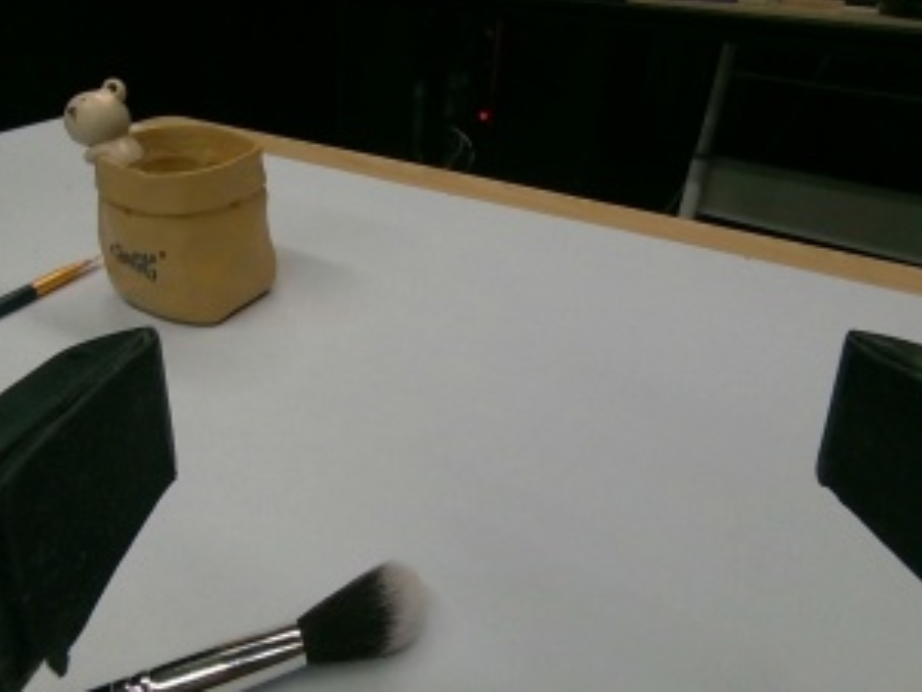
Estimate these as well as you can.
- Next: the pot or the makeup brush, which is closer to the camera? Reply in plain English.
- Looks like the makeup brush.
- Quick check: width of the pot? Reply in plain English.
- Somewhere near 0.077m.
